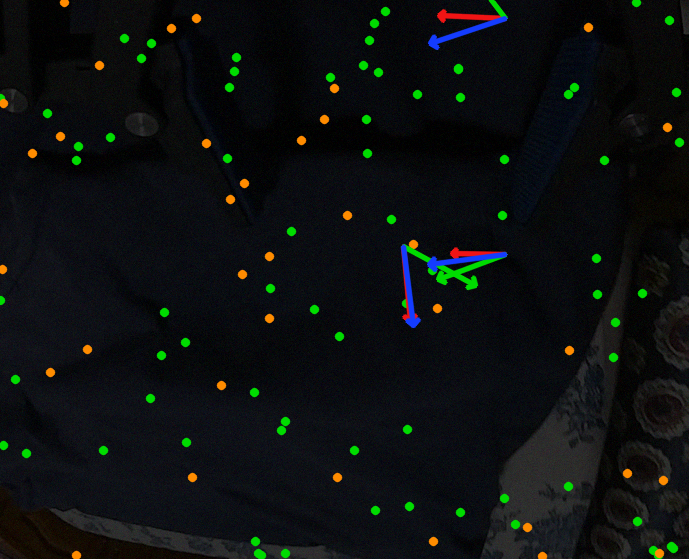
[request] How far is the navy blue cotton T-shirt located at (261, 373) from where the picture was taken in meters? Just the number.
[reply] 0.154
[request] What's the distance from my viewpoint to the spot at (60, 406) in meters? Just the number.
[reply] 0.220
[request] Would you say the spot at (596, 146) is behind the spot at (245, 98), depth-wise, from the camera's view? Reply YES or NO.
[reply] NO
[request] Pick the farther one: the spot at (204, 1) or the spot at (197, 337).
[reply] spot at (197, 337)
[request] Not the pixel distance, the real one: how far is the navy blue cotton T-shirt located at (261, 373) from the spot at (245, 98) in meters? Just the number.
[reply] 0.087
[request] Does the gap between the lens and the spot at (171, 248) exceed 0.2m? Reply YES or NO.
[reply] NO
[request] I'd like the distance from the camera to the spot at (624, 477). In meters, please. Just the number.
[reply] 0.095
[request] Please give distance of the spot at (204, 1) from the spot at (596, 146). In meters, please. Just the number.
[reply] 0.104
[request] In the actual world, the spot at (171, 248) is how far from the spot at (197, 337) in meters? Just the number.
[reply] 0.034
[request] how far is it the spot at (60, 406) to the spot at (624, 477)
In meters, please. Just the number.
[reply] 0.259
